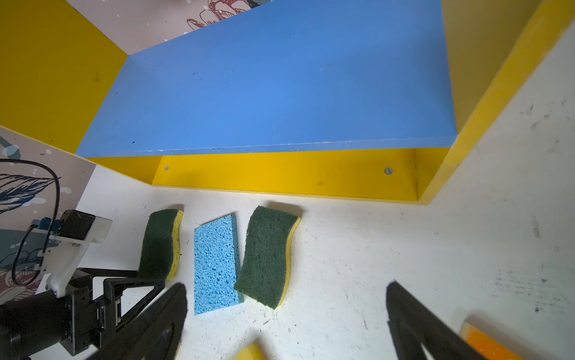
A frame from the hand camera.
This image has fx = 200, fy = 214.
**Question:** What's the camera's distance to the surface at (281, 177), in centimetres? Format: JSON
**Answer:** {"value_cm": 31.9}

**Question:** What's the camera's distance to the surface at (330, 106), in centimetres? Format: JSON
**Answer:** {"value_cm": 16.8}

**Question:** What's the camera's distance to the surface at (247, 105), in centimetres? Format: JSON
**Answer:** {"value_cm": 20.8}

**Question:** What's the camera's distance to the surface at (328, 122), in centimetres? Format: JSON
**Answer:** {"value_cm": 16.3}

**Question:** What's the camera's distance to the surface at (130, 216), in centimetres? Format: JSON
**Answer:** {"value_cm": 44.5}

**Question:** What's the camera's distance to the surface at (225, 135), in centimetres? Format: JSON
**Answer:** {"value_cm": 20.4}

